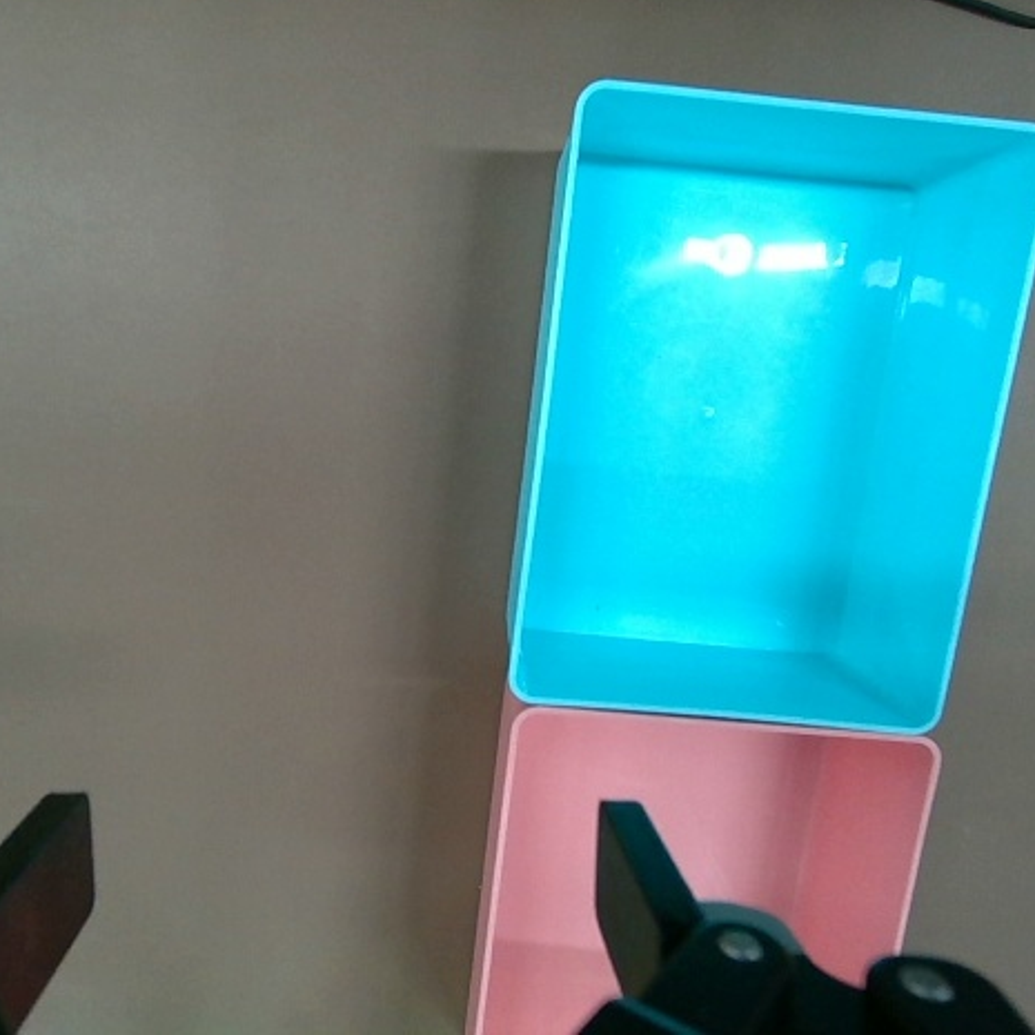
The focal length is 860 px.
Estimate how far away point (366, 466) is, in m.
0.548
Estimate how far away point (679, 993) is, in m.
0.095
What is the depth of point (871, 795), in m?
0.532
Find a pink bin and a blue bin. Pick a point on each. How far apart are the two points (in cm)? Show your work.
Pink bin: at (791, 822), depth ≈ 58.9 cm
Blue bin: at (791, 279), depth ≈ 52.9 cm
Gap in the image plane ≈ 35.9 cm
Depth gap = 58.9 - 52.9 = 6.0 cm
Straight-line distance = sqrt(gap in the image plane^2 + depth gap^2) = sqrt(35.9^2 + 6.0^2) = 36.4 cm
